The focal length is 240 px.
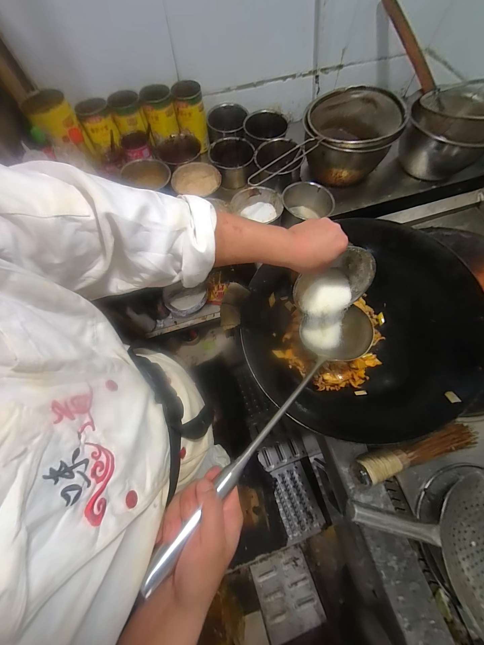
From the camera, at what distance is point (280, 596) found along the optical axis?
1.077 meters

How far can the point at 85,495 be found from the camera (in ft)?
0.629

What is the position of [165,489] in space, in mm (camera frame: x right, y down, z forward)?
(-87, 190, 277)

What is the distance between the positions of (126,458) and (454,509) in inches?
27.82

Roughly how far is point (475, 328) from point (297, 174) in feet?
2.213

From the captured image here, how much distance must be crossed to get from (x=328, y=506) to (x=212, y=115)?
5.600 ft

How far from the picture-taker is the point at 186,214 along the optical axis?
0.296 m

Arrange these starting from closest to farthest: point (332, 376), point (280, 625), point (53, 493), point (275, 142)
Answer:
1. point (53, 493)
2. point (332, 376)
3. point (275, 142)
4. point (280, 625)

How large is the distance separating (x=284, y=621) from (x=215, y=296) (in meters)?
1.423

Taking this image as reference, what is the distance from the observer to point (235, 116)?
2.926ft

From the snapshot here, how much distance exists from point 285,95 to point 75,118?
0.747 metres

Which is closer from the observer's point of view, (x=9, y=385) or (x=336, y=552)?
(x=9, y=385)

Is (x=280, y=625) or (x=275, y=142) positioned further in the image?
(x=280, y=625)

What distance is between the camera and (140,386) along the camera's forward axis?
0.297 metres

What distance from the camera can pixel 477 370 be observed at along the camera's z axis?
44.8 cm

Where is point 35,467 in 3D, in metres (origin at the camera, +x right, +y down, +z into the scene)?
(-0.139, 0.098, 0.165)

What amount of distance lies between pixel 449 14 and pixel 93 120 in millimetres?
1259

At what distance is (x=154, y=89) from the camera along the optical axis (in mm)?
790

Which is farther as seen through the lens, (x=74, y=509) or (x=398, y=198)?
(x=398, y=198)

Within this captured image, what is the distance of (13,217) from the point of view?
194mm

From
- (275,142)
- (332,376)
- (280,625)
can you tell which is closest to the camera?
(332,376)

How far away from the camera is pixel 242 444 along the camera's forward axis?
1.275 meters

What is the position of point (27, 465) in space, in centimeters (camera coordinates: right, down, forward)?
(-14.0, 9.4, 16.0)
